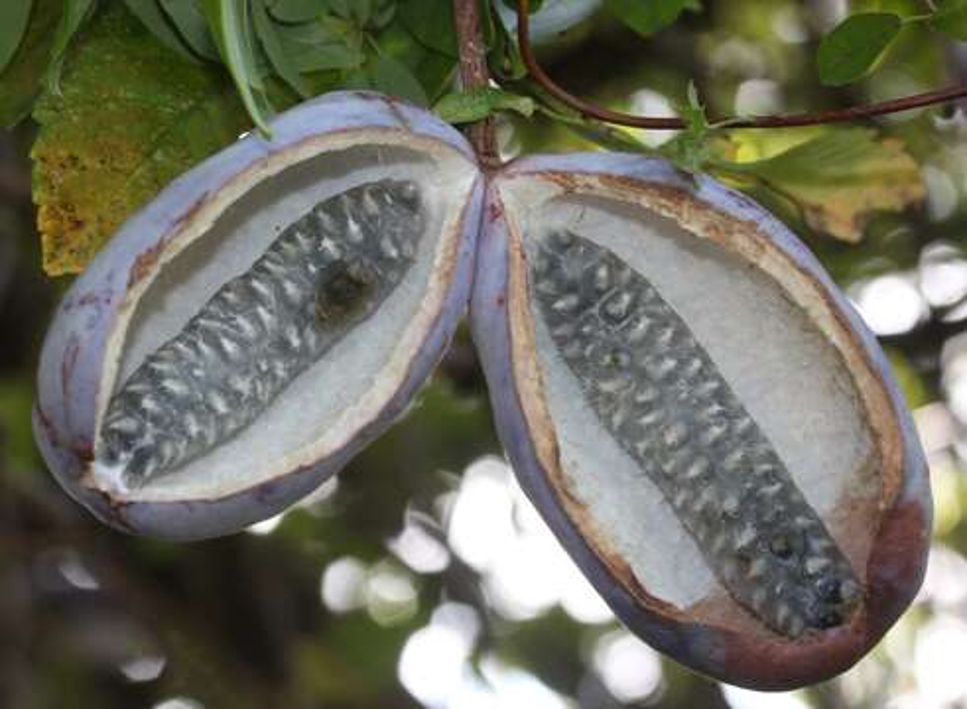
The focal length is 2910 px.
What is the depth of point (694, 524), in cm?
43.7
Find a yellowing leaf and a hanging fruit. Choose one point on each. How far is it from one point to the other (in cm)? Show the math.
Yellowing leaf: at (841, 178), depth ≈ 51.8 cm
Hanging fruit: at (700, 418), depth ≈ 43.8 cm
Gap across the image ≈ 5.2 cm
Depth gap = 51.8 - 43.8 = 8.0 cm
Distance = sqrt(gap across the image^2 + depth gap^2) = sqrt(5.2^2 + 8.0^2) = 9.5 cm
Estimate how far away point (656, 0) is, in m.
0.486
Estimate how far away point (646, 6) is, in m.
0.487
